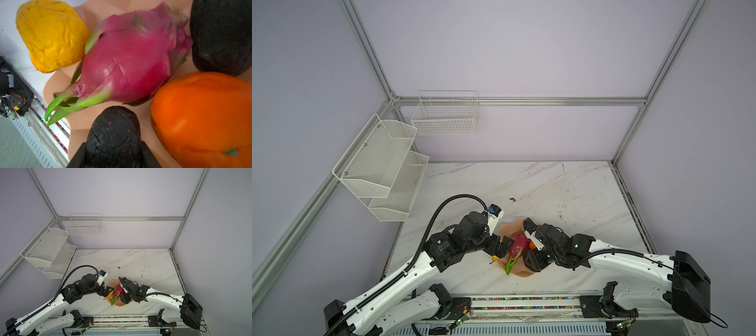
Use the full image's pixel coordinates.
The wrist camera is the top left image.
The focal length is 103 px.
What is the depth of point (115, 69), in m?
0.083
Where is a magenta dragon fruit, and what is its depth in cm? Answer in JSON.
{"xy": [131, 63], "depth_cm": 8.0}
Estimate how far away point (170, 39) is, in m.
0.075
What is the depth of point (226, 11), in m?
0.066
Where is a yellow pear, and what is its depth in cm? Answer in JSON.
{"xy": [51, 34], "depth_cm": 8.7}
